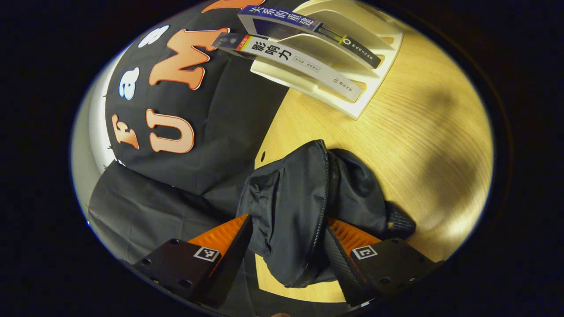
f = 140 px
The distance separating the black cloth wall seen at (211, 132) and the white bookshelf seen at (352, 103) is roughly 24 inches.
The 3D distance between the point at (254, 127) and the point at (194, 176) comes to 20 inches.
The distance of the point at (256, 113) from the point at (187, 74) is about 15 inches.
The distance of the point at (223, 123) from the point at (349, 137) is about 22 inches.
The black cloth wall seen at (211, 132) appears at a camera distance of 24 inches.
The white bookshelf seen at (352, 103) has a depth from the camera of 7 inches.
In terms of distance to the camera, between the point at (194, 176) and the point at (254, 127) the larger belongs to the point at (194, 176).
